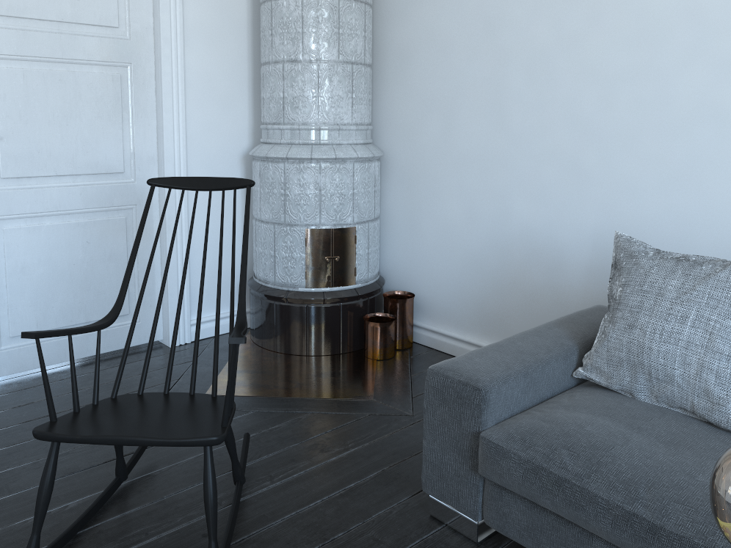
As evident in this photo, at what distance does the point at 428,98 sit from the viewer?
330 centimetres

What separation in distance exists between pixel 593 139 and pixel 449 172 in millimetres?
805

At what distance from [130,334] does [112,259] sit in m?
1.28

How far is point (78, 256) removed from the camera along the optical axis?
318 centimetres

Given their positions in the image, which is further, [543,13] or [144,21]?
[144,21]

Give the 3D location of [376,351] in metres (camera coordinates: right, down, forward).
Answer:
(0.06, 0.39, 3.35)

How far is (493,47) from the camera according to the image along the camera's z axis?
9.70 feet

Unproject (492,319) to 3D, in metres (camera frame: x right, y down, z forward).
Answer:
(0.63, 0.22, 3.23)

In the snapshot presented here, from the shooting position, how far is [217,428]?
70.7 inches

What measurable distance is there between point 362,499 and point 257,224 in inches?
67.4

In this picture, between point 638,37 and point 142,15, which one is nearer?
point 638,37

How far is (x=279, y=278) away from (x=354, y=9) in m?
1.44

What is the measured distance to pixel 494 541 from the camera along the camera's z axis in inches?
77.9

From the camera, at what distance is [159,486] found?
224 cm

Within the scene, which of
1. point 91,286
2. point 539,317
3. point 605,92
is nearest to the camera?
point 605,92

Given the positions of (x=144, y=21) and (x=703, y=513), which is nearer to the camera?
(x=703, y=513)

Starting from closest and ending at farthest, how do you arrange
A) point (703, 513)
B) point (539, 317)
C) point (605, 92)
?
point (703, 513) → point (605, 92) → point (539, 317)

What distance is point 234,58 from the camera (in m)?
3.46

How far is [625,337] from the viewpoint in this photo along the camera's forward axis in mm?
1974

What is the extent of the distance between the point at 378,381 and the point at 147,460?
43.3 inches

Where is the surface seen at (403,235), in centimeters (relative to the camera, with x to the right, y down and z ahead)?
(21, -21, 360)

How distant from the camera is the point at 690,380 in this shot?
1841 millimetres

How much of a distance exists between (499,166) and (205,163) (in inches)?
62.0
